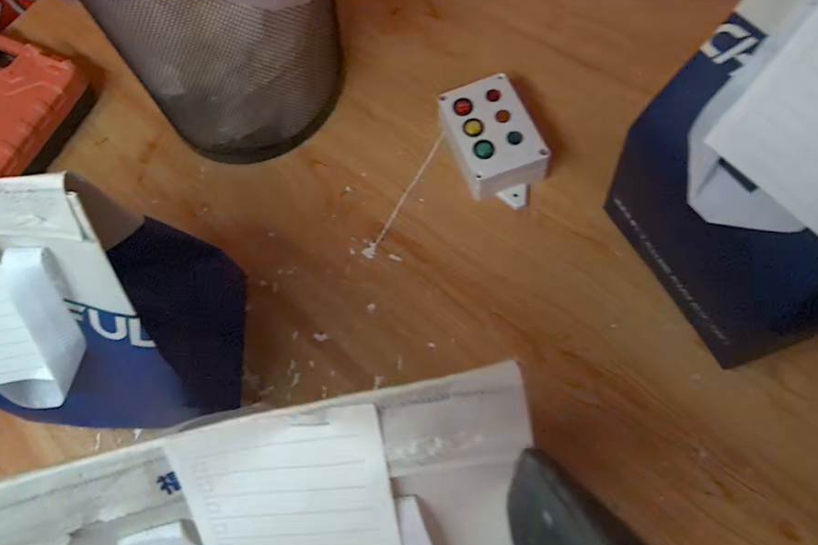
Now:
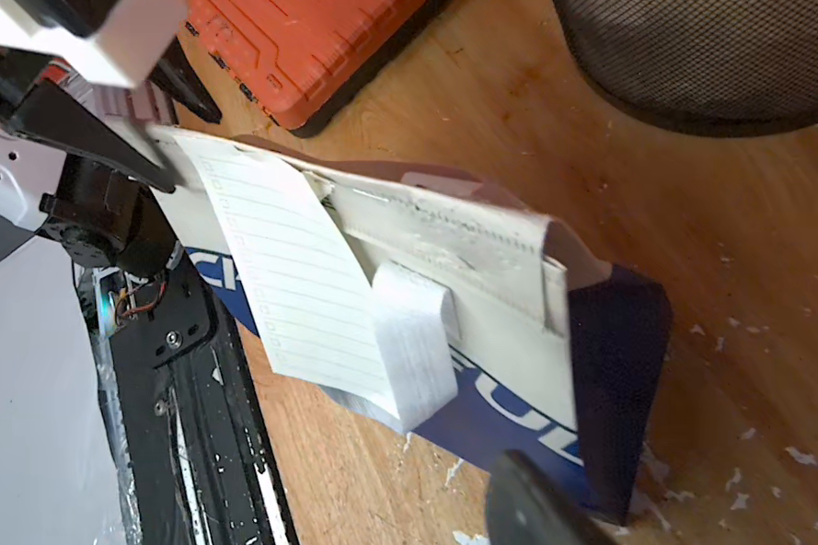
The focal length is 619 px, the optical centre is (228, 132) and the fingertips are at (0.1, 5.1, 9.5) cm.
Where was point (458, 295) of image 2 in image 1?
[50, 248]
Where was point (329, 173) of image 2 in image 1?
out of view
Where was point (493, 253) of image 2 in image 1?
[49, 202]
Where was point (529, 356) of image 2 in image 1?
[95, 272]
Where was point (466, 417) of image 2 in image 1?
[101, 362]
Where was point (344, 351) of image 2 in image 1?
[6, 343]
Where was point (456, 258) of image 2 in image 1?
[36, 217]
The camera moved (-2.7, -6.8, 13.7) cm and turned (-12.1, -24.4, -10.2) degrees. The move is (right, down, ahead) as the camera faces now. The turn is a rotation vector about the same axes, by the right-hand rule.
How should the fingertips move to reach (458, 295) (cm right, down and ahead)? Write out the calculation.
Match in image 1: (50, 248)
Lens distortion: small
Corrected for the turn = (50, 248) rotated by (12.1, 24.4, 10.2) degrees = (314, 105)
Disparity in y = 105 - 295 = -190 px
Pixels from centre = 105 - 132 = -27 px
Depth = (focal length · move down - pixels from centre · move ahead) / disparity = (619 · (-6.8) - (-27) · 13.7) / (-190) = (-4209.2 - (-369.9)) / (-190) = -3839.3 / (-190) = 20.2 cm
Right of the camera ≈ 7.5 cm
Down from the camera ≈ 4.9 cm
From the fingertips = (right, down, depth) - fingertips = (7.5, 4.9, 20.2) - (0.1, 5.1, 9.5) = (7.4, -0.2, 10.7) cm
Between the fingers? no
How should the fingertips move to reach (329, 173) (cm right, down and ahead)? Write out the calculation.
Match in image 1: out of view, so can't triangulate
Depth ≈ 20.2 cm
Right of the camera = (x - centre x) · depth / focal length = (329 - 228) · 20.2 / 619 = 3.3 cm
Down from the camera = (y - centre y) · depth / focal length = (173 - 132) · 20.2 / 619 = 1.3 cm
From the fingertips = (right, down, depth) - fingertips = (3.3, 1.3, 20.2) - (0.1, 5.1, 9.5) = (3.2, -3.8, 10.7) cm
Between the fingers? no
